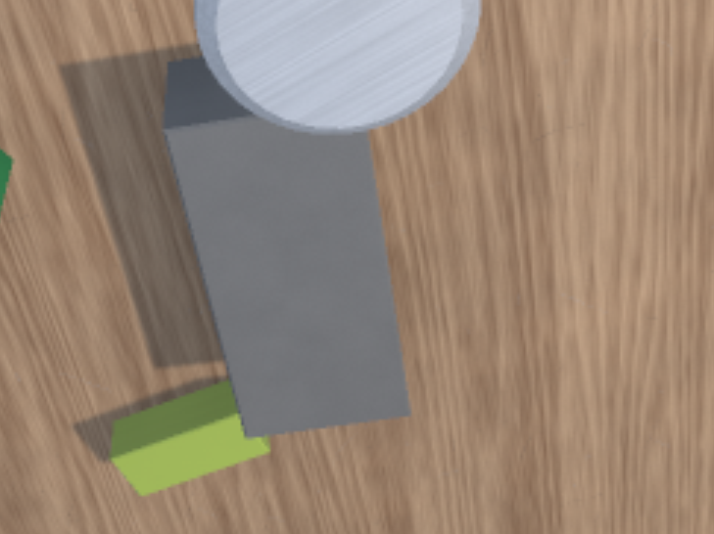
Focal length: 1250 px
What distance separates point 680,262 from the camera? Reply in plain English. Answer: Estimated at 44.8 centimeters.
How far back from the lens is the block @ 286,259? Reply in plain English. Answer: The block @ 286,259 sits about 38.1 centimeters away.
How far off is point 406,107 from whoever took this picture? Reply in plain English. Answer: Roughly 23.8 centimeters.
